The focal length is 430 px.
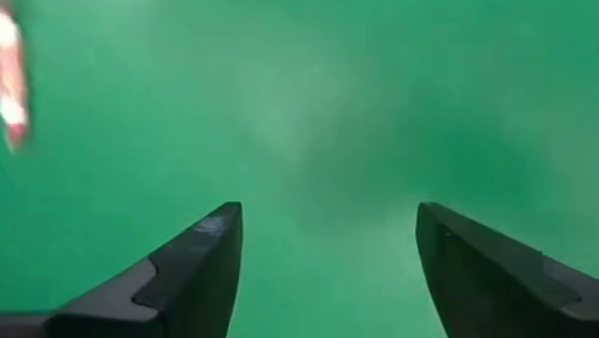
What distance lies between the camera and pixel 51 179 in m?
0.269

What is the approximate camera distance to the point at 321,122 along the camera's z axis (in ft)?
0.698

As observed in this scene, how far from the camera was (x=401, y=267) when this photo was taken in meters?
0.209

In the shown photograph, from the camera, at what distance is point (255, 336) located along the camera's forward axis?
0.781ft

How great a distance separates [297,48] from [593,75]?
0.429 feet

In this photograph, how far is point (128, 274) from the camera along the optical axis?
0.223ft

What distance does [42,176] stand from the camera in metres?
0.271

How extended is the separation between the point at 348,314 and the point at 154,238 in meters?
0.119

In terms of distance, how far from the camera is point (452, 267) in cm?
8.9

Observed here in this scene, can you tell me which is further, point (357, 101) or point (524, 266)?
point (357, 101)

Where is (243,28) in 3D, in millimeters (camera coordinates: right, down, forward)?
(-29, -73, 219)

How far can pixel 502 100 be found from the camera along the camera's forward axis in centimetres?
18.7

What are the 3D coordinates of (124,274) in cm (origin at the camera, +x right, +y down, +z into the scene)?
(-2.8, 1.7, 6.8)

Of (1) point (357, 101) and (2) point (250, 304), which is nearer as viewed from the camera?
(1) point (357, 101)

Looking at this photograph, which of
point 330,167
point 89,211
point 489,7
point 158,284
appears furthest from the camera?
point 89,211

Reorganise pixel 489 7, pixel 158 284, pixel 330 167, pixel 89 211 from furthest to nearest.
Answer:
pixel 89 211 → pixel 330 167 → pixel 489 7 → pixel 158 284

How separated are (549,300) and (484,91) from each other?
145mm

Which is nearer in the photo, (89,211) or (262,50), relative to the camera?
(262,50)

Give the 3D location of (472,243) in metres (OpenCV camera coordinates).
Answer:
(0.033, 0.014, 0.082)

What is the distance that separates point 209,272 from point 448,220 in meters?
0.052

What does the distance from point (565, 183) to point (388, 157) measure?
0.252 feet

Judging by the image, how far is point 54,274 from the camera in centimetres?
27.8

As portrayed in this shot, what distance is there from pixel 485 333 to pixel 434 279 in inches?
0.80
